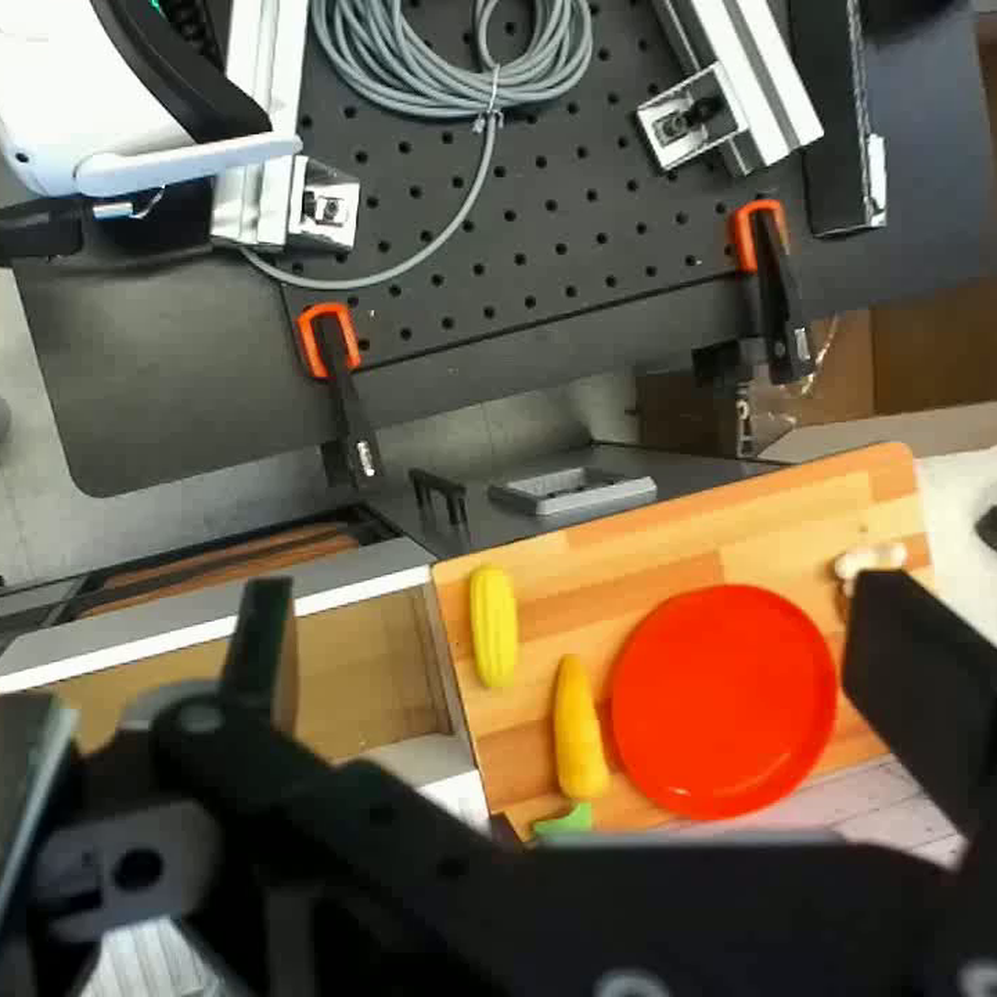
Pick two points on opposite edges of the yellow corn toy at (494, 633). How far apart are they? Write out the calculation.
Physical span ≈ 9.1 cm
Edges: (489, 565), (499, 687)
Span in pixels = √((499 - 489)² + (687 - 565)²) = 122 px
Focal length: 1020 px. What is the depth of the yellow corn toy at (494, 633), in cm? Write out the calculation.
Depth = focal length × physical span / span in pixels = 1020 × 9.1 / 122 = 76.1 cm
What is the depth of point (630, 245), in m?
0.623
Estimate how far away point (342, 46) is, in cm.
58.7
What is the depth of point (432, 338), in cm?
61.2
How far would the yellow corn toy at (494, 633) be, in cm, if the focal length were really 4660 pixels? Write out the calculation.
Depth = focal length × physical span / span in pixels = 4660 × 9.1 / 122 = 347.6 cm
